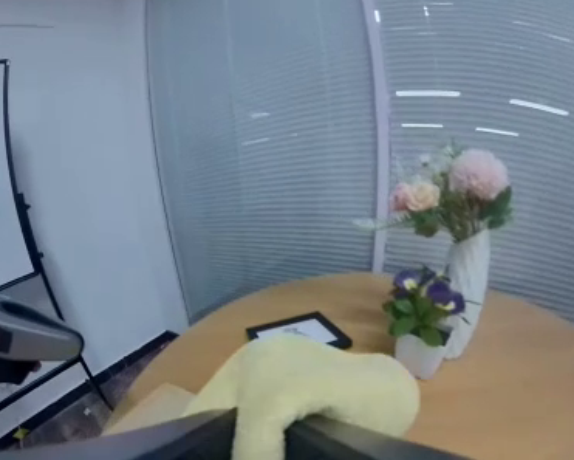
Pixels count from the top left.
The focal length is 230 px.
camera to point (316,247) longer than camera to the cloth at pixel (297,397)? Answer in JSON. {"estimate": true}
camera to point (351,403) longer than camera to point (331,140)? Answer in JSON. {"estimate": false}
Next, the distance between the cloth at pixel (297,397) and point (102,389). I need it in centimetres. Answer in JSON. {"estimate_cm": 161.7}
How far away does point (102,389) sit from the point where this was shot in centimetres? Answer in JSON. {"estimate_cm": 91.4}
